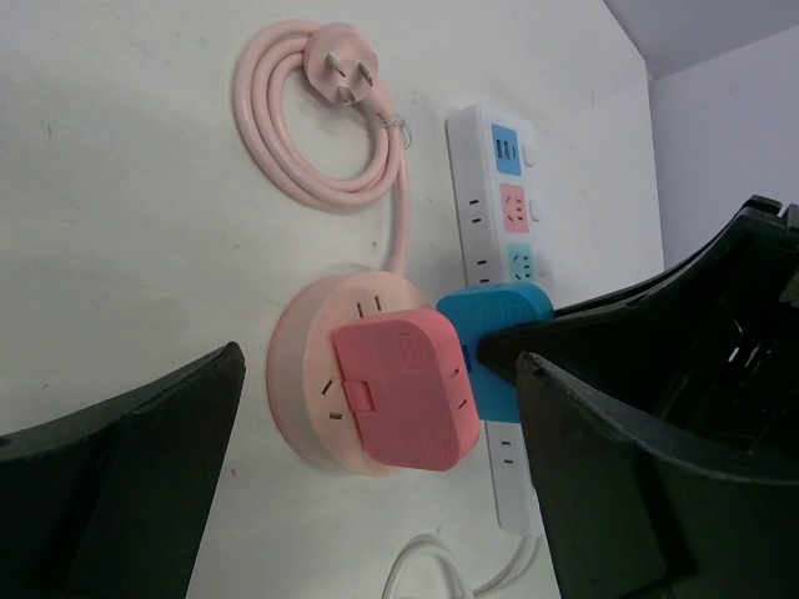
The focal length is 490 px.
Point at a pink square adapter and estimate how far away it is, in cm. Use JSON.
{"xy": [401, 358], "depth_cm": 18.8}
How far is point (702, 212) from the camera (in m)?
0.768
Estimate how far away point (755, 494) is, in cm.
4.9
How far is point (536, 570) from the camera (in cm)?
38.3
